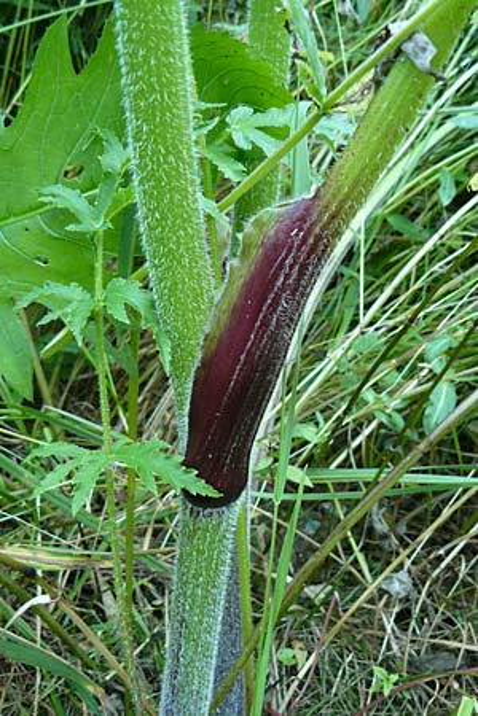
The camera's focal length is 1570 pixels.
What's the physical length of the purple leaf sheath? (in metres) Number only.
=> 0.115
